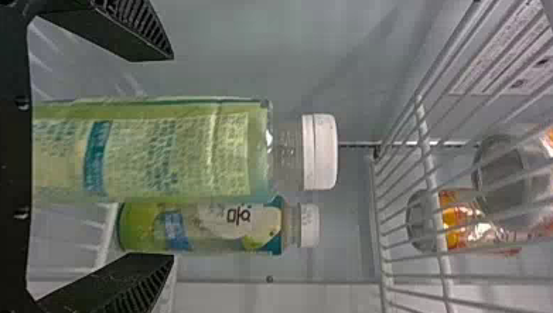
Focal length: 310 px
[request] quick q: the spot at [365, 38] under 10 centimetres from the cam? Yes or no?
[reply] No
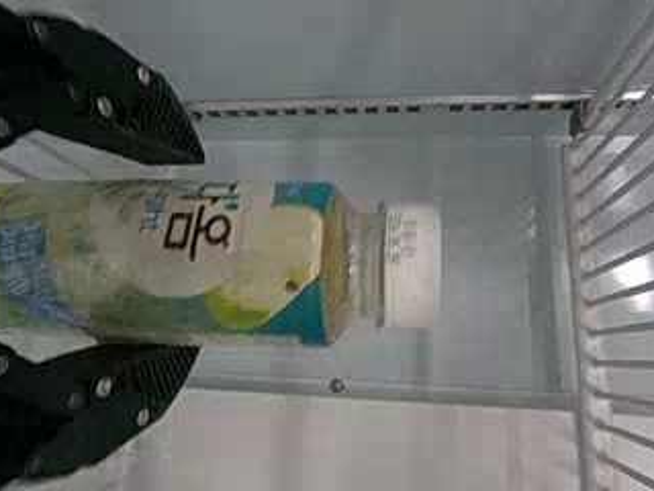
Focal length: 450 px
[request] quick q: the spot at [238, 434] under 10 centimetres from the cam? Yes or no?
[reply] No
